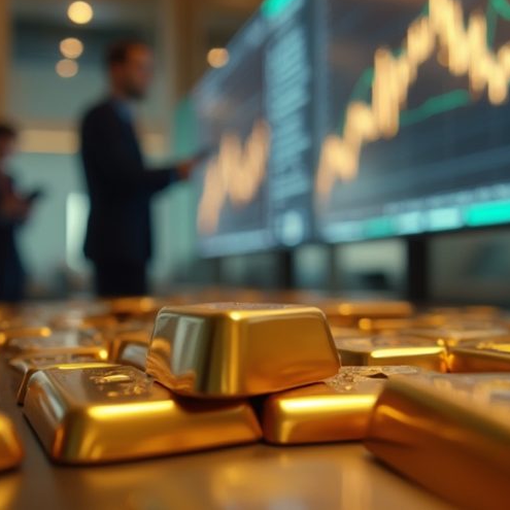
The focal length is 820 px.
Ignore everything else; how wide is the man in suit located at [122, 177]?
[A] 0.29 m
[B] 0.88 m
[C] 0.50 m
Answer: [C]
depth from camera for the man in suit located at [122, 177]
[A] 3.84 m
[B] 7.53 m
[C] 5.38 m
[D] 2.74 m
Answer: [A]
